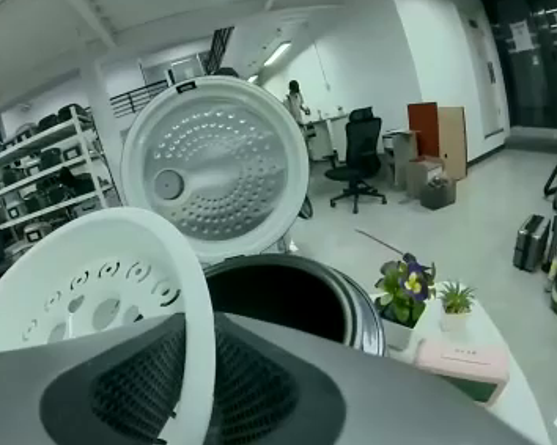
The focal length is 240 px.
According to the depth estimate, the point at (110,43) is 1.83 m from the camera.
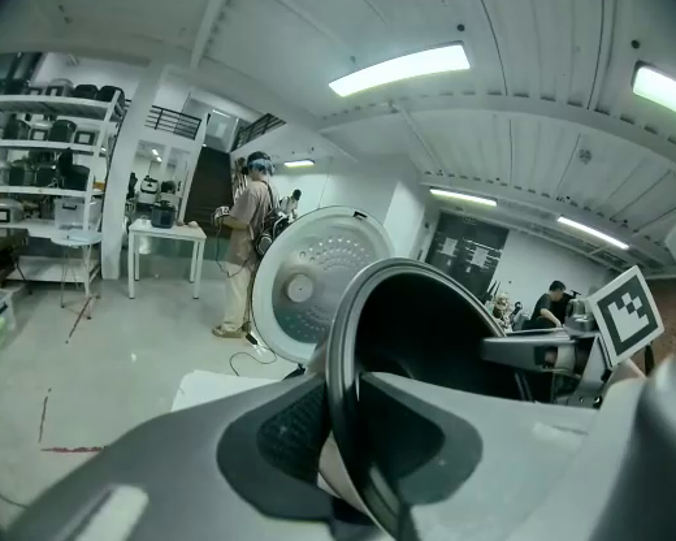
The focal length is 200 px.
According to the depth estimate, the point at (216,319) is 1.82 m from the camera.
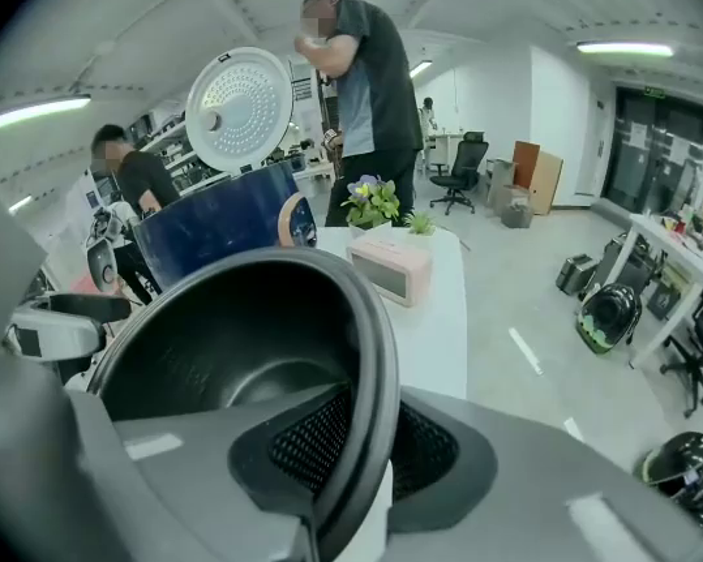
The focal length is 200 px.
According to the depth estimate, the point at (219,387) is 0.16 m from the camera.
